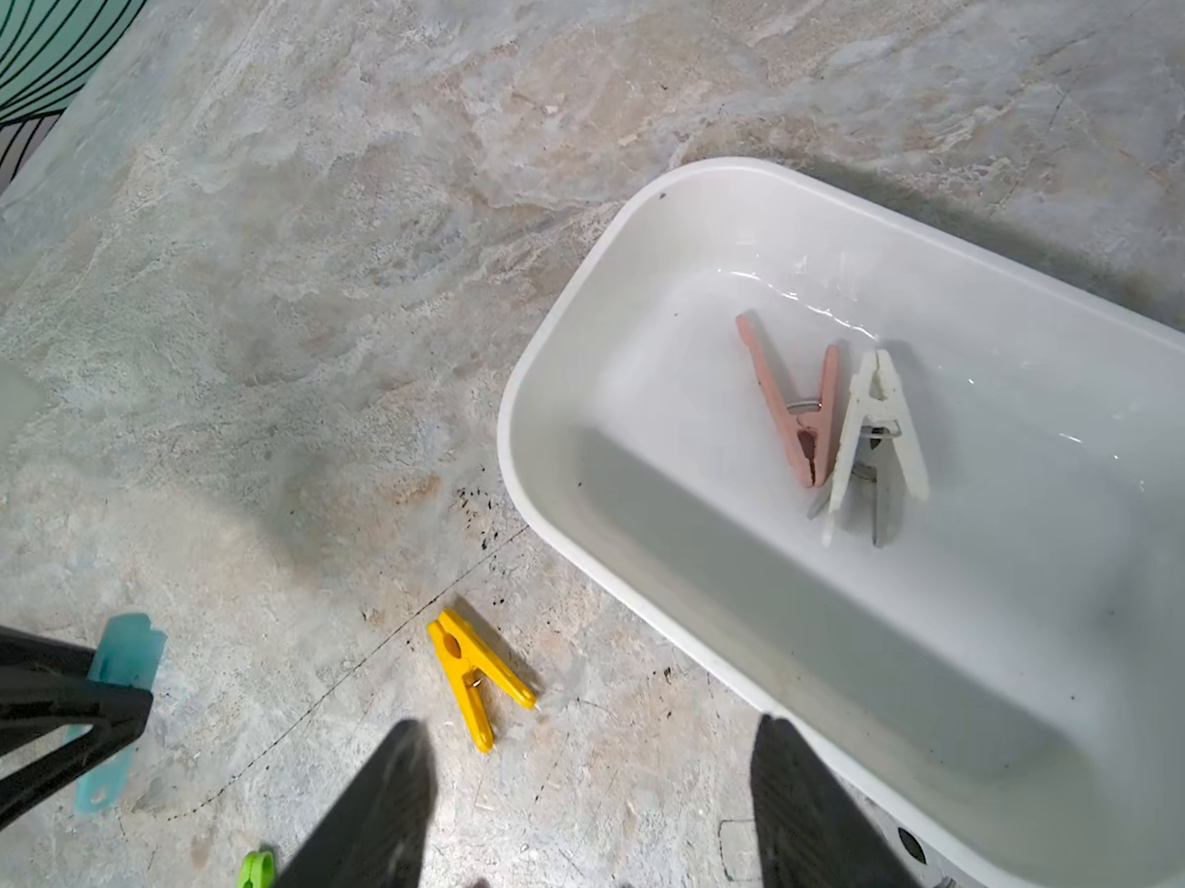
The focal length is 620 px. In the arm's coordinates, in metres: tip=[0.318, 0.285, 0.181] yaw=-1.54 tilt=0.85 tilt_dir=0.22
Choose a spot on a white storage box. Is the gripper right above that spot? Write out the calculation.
White storage box: pixel (537, 358)
Where the gripper would land: (670, 698)
Error right in the picture ≈ -0.040 m
Error up in the picture ≈ 0.117 m
Picture right, in the arm's axes = (cos(yaw), sin(yaw)) = (cos(-1.54), sin(-1.54)) = (0.031, -1.000)
Picture up, in the arm's axes = (-sin(yaw), cos(yaw)) = (1.000, 0.031)
Move = error right × picture right + error up × picture up = -0.040 × (0.031, -1.000) + 0.117 × (1.000, 0.031) = (0.116, 0.044) m
Target = tip + move = (0.318, 0.285) + (0.116, 0.044) = (0.434, 0.329) m
Length of the move = √(0.116² + 0.044²) = 0.124 m
Lined up (within 0.02 m)? 0.124 ≥ 0.02, so no
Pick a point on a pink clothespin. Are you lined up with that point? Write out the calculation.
Pink clothespin: pixel (791, 403)
Where the gripper would land: (670, 698)
Error right in the picture ≈ 0.061 m
Error up in the picture ≈ 0.113 m
Picture right, in the arm's axes = (cos(yaw), sin(yaw)) = (cos(-1.54), sin(-1.54)) = (0.031, -1.000)
Picture up, in the arm's axes = (-sin(yaw), cos(yaw)) = (1.000, 0.031)
Move = error right × picture right + error up × picture up = 0.061 × (0.031, -1.000) + 0.113 × (1.000, 0.031) = (0.115, -0.057) m
Target = tip + move = (0.318, 0.285) + (0.115, -0.057) = (0.433, 0.228) m
Length of the move = √(0.115² + (-0.057)²) = 0.128 m
Lined up (within 0.02 m)? 0.128 ≥ 0.02, so no
